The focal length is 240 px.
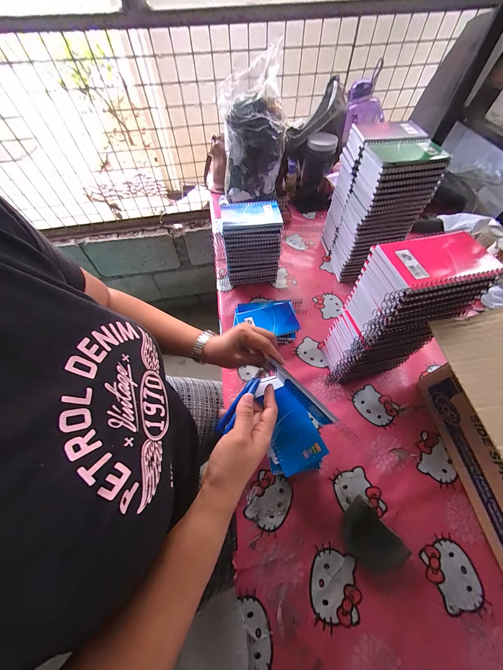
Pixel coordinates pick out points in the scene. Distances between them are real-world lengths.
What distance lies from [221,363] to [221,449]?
0.147 meters

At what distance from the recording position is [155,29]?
0.638 meters

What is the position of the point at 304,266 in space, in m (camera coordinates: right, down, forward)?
(0.154, -0.200, 0.692)

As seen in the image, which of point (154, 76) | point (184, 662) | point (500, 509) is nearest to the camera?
point (500, 509)

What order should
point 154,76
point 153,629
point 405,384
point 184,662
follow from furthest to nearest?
point 184,662
point 154,76
point 405,384
point 153,629

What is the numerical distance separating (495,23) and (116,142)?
1090 millimetres

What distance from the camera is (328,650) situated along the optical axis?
1.038ft

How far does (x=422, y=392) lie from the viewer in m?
0.479

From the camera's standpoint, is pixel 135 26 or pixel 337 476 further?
pixel 135 26

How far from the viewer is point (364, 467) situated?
0.426 m

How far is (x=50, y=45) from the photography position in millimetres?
624

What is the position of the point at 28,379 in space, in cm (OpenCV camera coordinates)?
(-17.3, 3.4, 18.4)

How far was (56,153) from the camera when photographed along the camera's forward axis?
0.828 meters

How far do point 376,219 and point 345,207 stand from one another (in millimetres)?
98

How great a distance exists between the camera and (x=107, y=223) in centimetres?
105.5

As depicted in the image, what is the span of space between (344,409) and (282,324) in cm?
21.9

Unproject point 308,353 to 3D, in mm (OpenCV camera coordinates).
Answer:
(130, 42, 544)

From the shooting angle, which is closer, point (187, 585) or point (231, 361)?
point (187, 585)

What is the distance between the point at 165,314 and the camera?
1.390 ft

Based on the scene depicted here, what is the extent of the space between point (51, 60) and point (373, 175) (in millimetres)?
918

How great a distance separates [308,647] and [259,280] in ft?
2.156

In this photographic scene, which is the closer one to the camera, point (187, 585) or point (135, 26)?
point (187, 585)

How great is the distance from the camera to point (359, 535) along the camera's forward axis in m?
0.372
